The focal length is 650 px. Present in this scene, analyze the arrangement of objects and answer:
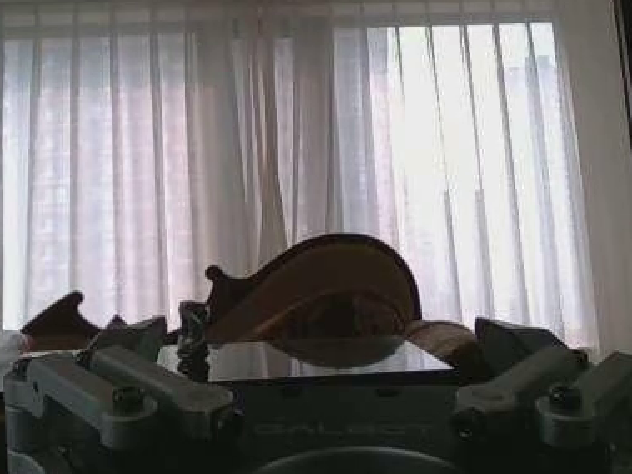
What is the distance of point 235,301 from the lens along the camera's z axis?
8.489 ft

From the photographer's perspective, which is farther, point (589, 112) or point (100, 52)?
point (100, 52)

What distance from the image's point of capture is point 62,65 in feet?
10.32

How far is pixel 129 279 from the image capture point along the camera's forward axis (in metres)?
3.14

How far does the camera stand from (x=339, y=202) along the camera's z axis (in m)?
3.25

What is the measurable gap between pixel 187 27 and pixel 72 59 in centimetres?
59.6

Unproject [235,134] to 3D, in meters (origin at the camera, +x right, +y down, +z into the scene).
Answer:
(-0.398, -0.512, 3.205)

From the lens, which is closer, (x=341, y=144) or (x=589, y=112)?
(x=589, y=112)

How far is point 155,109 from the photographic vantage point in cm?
316.2

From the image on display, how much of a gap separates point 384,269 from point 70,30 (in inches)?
77.72

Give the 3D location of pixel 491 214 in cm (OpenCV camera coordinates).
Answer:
(86.8, -11.7, 328.5)

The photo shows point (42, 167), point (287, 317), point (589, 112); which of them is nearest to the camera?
point (287, 317)

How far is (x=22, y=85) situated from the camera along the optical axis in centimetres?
312.9

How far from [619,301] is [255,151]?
1.73m

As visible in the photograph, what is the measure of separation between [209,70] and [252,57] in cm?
22.9

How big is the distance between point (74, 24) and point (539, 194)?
2495 millimetres

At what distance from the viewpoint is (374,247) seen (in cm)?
261.3

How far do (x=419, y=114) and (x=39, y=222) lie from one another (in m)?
1.95

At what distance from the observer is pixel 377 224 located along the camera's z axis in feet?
10.66

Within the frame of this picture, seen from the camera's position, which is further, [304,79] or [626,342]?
[304,79]

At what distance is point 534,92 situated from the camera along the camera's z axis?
3.34 meters

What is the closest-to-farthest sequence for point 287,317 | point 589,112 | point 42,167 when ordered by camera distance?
point 287,317, point 589,112, point 42,167

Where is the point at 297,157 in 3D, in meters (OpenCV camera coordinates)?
(-0.093, -0.398, 3.234)
